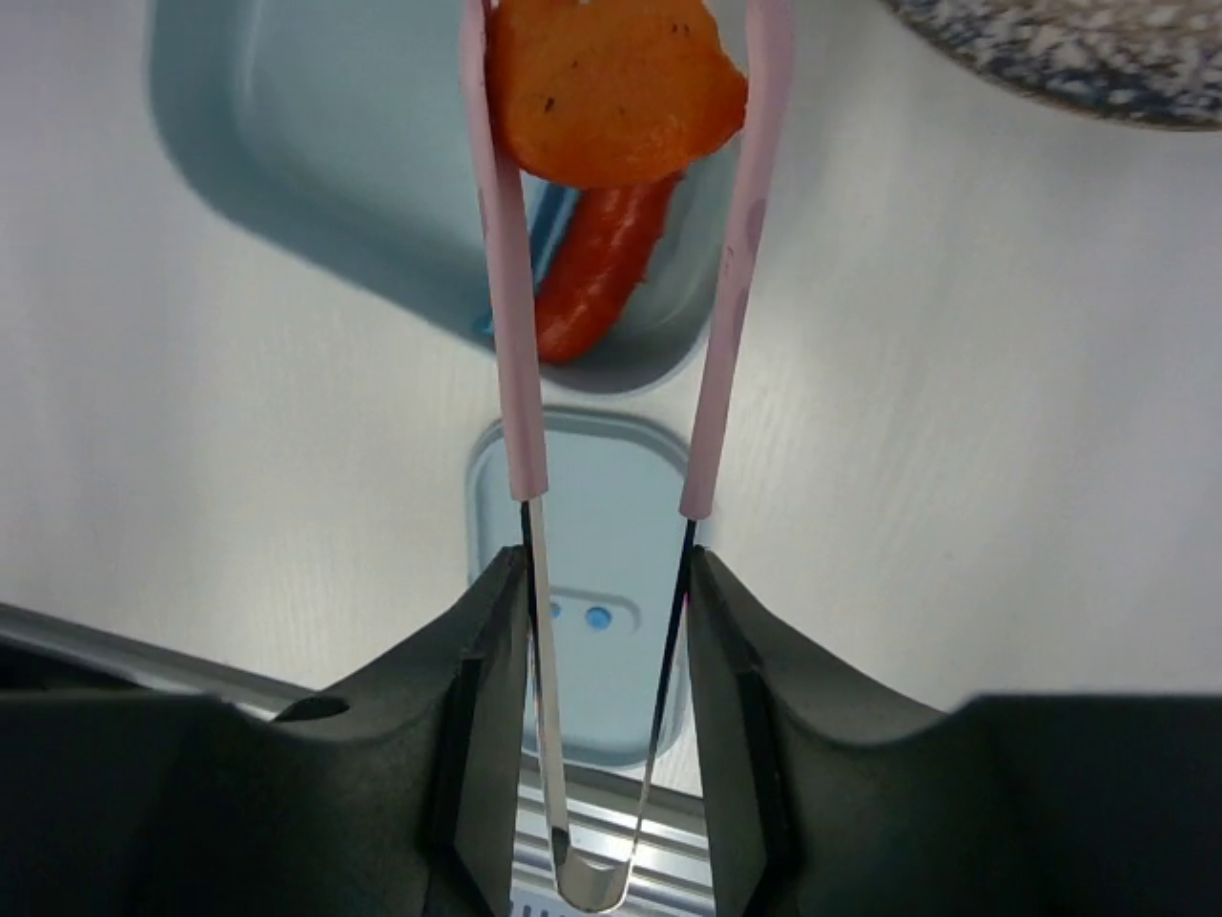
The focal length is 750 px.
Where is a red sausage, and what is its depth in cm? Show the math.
Pixel: (617, 224)
Edge pixels: (560, 245), (640, 280)
Apparent span = sqrt((640 - 560)^2 + (280 - 245)^2) = 87 px
Actual span: about 2.8 cm
Distance from the camera = focal length * actual span / apparent span = 750 * 2.8 / 87 = 24.1 cm
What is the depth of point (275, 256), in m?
0.287
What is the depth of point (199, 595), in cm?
38.0
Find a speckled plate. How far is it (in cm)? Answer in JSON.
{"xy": [1135, 62], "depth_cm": 19.9}
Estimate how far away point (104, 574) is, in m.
0.386
